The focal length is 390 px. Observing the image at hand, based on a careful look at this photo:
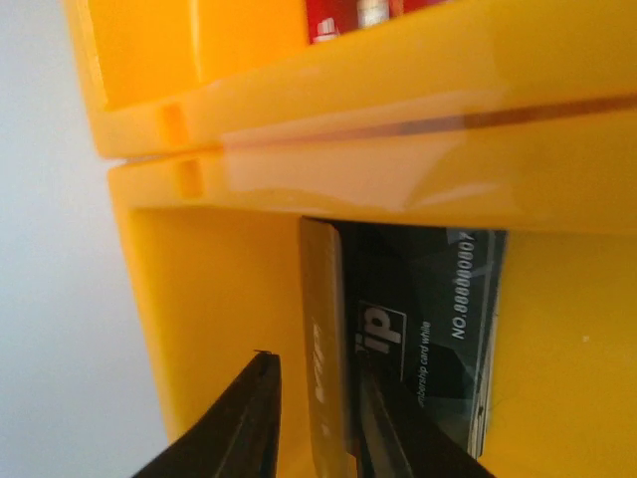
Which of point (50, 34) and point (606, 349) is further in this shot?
point (50, 34)

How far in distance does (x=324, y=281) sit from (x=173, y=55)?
6.8 centimetres

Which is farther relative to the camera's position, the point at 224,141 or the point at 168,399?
the point at 168,399

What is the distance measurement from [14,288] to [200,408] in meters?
0.163

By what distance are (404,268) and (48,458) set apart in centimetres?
23.4

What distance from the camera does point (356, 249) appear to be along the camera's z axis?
0.087 m

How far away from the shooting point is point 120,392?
0.237 metres

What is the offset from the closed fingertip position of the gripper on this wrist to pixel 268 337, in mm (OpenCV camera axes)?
(-14, -6, 13)

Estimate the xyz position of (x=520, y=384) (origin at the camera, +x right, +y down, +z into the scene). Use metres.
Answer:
(0.061, 0.044, 0.115)

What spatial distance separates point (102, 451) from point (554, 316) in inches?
9.88

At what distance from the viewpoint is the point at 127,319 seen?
0.241 meters

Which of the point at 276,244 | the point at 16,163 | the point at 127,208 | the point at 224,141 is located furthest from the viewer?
the point at 16,163

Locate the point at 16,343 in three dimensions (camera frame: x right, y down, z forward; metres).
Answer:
(-0.154, 0.055, 0.198)

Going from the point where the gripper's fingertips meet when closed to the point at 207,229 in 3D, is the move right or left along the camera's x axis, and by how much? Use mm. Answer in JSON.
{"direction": "left", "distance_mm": 26}

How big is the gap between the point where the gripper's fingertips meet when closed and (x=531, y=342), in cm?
6.3

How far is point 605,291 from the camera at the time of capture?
9.6 centimetres

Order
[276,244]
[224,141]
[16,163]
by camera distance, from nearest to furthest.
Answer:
[224,141]
[276,244]
[16,163]

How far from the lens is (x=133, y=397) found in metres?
0.243

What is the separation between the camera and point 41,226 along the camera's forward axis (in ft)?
0.681

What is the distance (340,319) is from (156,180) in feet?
0.165

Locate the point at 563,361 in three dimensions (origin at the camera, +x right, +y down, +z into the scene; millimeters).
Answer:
(69, 35, 106)

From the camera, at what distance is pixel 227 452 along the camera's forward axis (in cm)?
5.6

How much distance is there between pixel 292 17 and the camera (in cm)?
12.3

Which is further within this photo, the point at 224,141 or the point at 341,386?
the point at 341,386

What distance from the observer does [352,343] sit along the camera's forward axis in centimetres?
9.5

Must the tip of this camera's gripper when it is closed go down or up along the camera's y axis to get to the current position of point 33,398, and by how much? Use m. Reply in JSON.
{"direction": "down", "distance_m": 0.052}

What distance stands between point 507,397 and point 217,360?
0.088 m
